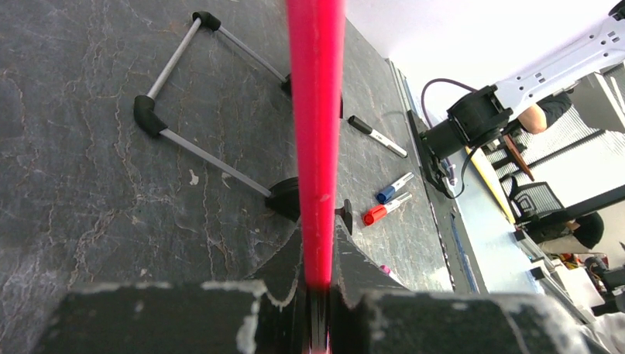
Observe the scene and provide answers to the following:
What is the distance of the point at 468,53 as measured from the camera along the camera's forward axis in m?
0.823

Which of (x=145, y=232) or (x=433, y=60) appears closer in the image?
(x=145, y=232)

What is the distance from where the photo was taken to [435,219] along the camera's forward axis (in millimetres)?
492

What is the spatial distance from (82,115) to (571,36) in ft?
3.359

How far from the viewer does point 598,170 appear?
3.438 m

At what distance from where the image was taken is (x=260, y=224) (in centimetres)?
22.8

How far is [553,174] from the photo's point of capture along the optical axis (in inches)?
142.64

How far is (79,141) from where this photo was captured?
0.546 ft

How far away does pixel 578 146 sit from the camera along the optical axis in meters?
3.532

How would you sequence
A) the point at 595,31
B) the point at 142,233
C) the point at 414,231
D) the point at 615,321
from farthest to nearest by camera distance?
the point at 615,321 → the point at 595,31 → the point at 414,231 → the point at 142,233

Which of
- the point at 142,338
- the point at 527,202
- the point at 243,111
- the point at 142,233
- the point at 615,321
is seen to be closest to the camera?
the point at 142,338

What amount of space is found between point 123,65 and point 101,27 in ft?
0.093

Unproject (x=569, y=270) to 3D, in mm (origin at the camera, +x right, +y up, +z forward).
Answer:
(828, -302, 1040)

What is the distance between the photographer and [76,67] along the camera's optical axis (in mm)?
185

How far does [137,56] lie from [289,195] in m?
0.134

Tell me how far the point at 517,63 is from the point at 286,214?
88.4 centimetres

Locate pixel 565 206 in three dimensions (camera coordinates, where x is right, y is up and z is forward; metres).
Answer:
(2.743, -0.319, 3.506)

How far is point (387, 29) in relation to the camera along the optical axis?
76.6cm

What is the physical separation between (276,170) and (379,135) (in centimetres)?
23.9

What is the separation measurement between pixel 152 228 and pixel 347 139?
0.886 feet

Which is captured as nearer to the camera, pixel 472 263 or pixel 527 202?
pixel 472 263

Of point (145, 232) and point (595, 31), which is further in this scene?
point (595, 31)

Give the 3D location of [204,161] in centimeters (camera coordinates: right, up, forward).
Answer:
(-7.0, 1.0, 21.9)
